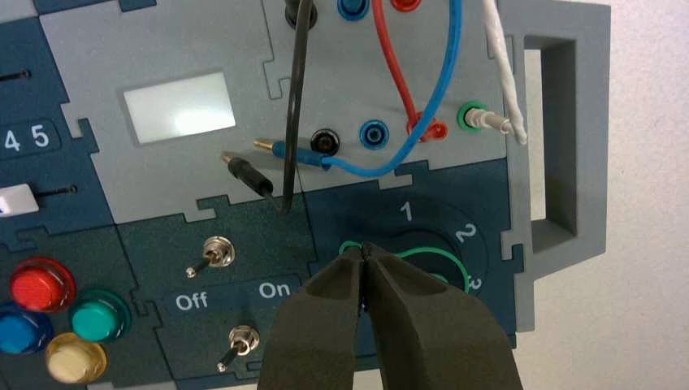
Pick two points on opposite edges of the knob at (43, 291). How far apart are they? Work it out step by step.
Physical span ≈ 2.8 cm
Edges: (43, 257), (43, 311)
Apparent span = 311 - 257 = 54 px
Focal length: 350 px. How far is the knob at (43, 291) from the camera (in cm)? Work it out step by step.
Depth = focal length * physical span / apparent span = 350 * 2.8 / 54 = 18.1 cm
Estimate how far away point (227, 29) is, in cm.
14.9
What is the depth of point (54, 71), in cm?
15.6
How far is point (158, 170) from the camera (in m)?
0.17
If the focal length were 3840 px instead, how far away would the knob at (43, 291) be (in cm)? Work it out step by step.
Depth = focal length * physical span / apparent span = 3840 * 2.8 / 54 = 199.1 cm
